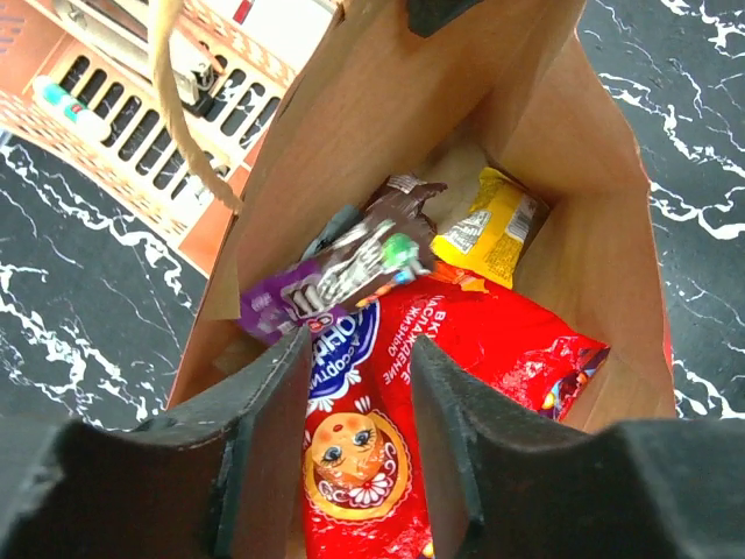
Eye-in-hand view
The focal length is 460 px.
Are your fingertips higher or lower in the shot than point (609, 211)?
Lower.
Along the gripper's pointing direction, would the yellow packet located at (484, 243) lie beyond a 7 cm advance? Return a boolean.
True
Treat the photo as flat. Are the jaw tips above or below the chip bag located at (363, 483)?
Above.
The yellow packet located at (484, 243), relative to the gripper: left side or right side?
Right.
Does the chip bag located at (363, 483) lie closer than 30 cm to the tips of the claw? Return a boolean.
True
